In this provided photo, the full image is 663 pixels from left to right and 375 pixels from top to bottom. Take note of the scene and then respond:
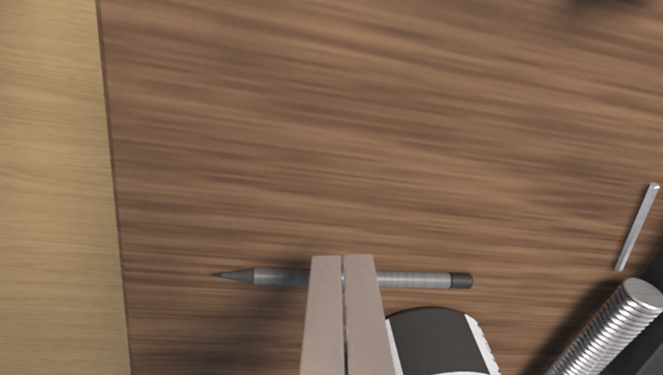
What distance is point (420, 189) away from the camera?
0.167 metres

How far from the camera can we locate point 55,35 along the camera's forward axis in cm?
68.6

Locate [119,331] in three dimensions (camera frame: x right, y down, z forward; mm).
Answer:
(-590, 401, 1170)

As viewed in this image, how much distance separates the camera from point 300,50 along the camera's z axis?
0.417ft

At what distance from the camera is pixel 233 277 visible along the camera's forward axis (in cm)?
17.7

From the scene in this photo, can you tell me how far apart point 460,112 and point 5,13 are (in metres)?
0.792

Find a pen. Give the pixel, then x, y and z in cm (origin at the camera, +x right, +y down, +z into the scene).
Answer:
(382, 277), at (2.3, 4.0, 18.8)

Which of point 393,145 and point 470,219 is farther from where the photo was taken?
point 470,219

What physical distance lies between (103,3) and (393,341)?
0.176 m

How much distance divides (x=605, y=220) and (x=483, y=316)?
0.079 metres

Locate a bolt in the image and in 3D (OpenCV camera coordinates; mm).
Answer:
(608, 331), at (141, 73, 214)

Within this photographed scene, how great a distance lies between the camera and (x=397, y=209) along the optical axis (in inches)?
6.77

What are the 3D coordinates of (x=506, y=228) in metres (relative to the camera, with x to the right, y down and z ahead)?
(0.078, 0.018, 0.187)

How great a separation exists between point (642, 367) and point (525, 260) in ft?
0.330

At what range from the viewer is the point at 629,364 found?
0.235m

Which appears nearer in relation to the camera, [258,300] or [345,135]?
[345,135]

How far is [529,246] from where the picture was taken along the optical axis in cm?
19.6

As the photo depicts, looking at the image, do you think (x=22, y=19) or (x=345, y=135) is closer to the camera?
(x=345, y=135)

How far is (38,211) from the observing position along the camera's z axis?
893 mm
